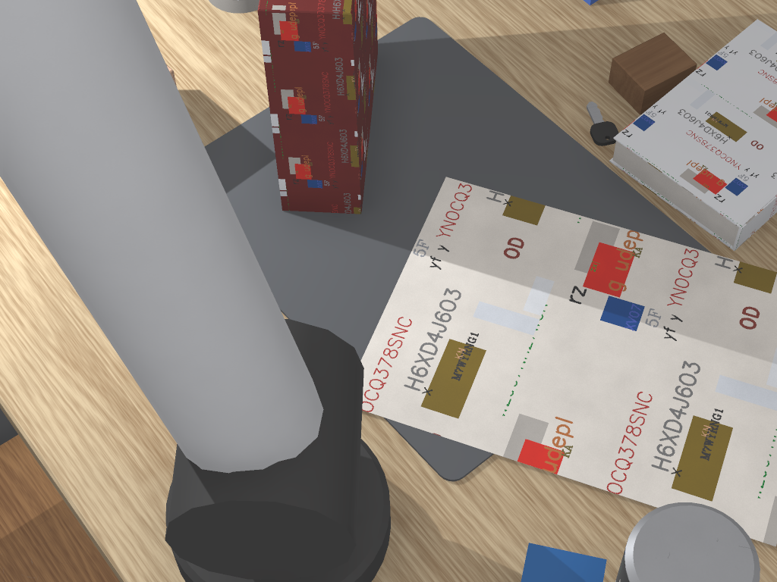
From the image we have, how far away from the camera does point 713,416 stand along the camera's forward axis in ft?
3.140

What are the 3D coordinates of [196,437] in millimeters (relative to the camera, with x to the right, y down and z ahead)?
(-99, 76, 740)

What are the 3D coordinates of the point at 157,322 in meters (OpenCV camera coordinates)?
(-0.105, 0.014, 0.648)

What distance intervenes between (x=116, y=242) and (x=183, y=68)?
1.881ft

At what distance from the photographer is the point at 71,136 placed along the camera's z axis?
544 mm

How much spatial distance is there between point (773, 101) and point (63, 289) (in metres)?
0.547

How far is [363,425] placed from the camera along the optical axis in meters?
0.960

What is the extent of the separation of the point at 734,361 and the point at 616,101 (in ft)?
0.814

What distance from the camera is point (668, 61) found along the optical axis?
43.44 inches

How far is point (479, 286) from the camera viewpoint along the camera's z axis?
1019mm

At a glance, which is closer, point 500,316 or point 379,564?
point 379,564

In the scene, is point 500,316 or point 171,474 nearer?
point 171,474

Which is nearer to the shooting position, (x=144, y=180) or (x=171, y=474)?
(x=144, y=180)

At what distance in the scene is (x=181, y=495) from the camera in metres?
0.781

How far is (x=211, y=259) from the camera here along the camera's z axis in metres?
0.639

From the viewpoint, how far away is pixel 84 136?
54.7 centimetres

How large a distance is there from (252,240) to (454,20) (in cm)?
27.3
